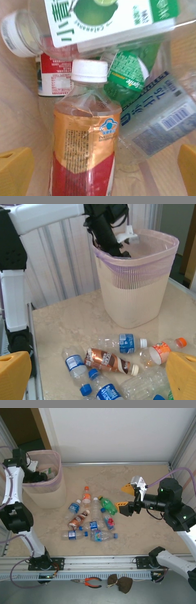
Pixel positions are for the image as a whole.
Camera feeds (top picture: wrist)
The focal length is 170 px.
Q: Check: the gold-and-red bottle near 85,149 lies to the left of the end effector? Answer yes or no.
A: yes
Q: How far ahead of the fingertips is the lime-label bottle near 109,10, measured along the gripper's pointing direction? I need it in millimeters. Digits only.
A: 59
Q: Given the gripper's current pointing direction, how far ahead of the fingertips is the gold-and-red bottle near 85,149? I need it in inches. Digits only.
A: 0.9
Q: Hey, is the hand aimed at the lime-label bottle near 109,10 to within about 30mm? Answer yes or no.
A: no
